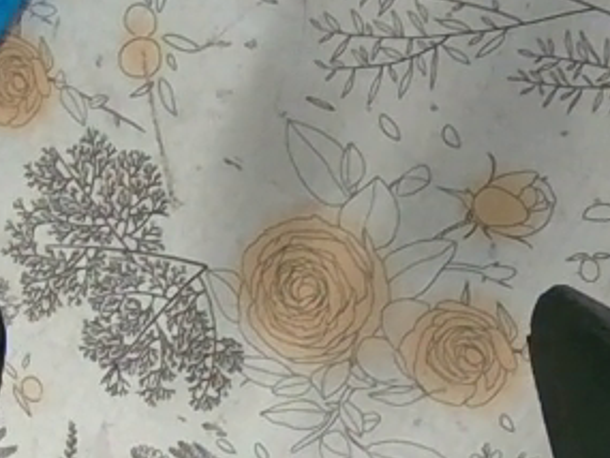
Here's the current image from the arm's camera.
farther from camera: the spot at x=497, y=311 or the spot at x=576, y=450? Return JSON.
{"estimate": "spot at x=497, y=311"}
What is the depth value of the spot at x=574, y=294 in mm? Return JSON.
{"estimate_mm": 138}
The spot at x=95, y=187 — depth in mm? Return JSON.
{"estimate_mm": 258}
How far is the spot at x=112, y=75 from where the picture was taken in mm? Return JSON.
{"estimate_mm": 253}
